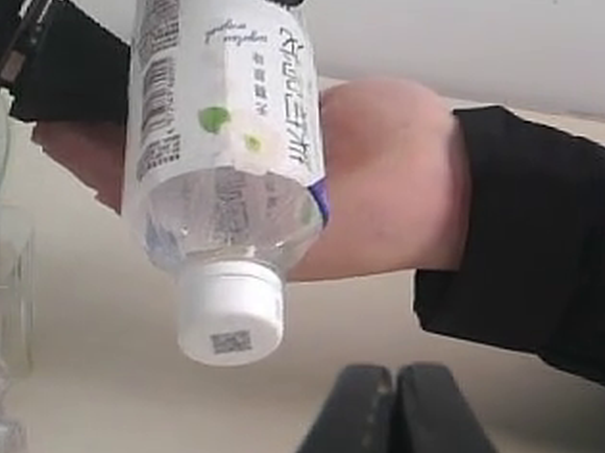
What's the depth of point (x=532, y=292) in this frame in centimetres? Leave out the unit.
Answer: 31.7
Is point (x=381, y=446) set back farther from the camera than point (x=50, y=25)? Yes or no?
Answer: no
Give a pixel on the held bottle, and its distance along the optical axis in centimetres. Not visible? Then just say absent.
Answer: (x=227, y=121), 25.8 cm
